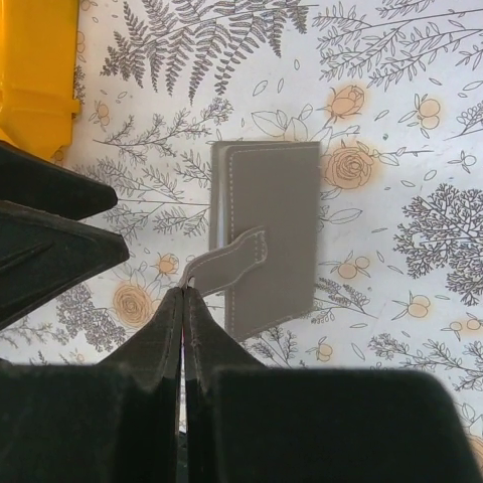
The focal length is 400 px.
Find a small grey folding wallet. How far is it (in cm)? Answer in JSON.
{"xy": [260, 259], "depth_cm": 20.2}
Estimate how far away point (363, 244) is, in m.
0.25
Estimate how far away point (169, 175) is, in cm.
30.2
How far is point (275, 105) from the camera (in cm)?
25.8
